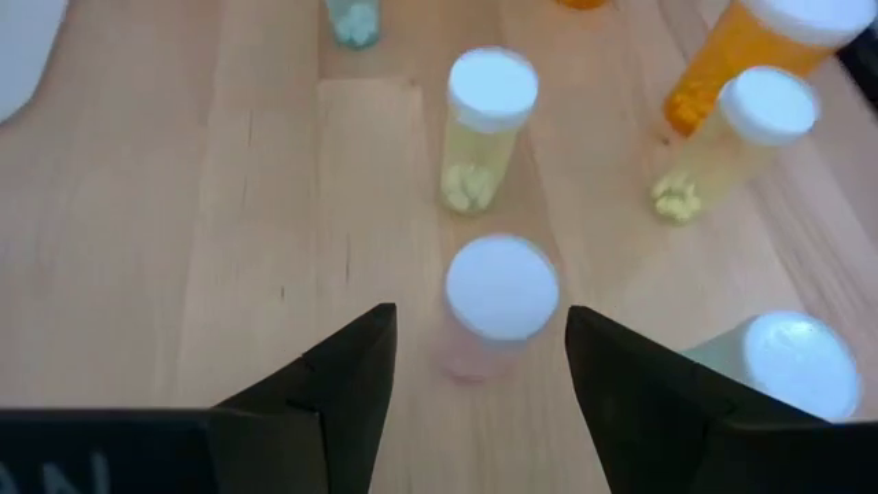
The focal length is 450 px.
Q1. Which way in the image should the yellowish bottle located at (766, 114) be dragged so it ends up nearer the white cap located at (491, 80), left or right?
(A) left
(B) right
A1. (A)

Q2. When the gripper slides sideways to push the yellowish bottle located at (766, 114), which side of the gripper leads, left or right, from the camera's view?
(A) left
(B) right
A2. (B)

